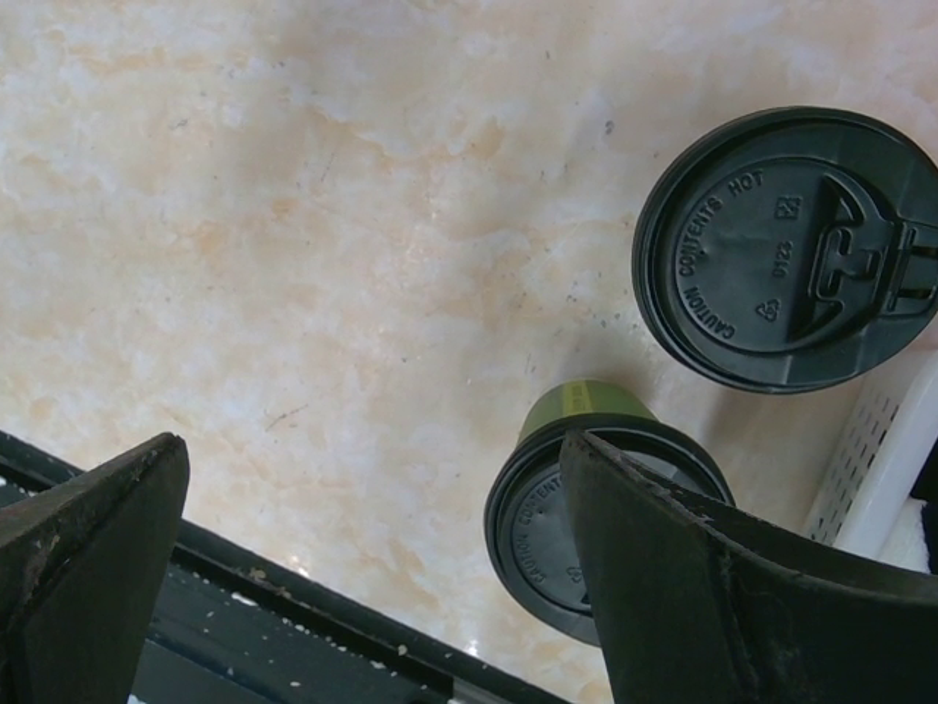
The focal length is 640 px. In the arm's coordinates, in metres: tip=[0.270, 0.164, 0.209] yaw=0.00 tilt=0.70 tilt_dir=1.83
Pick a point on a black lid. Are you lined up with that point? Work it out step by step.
Black lid: pixel (793, 263)
Where the gripper would land if lowered vertically: (457, 326)
Gap right in the picture ≈ 0.113 m
Gap up in the picture ≈ 0.041 m
Picture right, in the arm's axes = (cos(yaw), sin(yaw)) = (cos(0.00), sin(0.00)) = (1.000, 0.000)
Picture up, in the arm's axes = (-sin(yaw), cos(yaw)) = (0.000, 1.000)
Move = gap right × picture right + gap up × picture up = 0.113 × (1.000, 0.000) + 0.041 × (0.000, 1.000) = (0.113, 0.041) m
Goal = tip + move = (0.270, 0.164) + (0.113, 0.041) = (0.383, 0.205) m
Length of the move = √(0.113² + 0.041²) = 0.120 m
Lined up (within 0.02 m)? 0.120 ≥ 0.02, so no
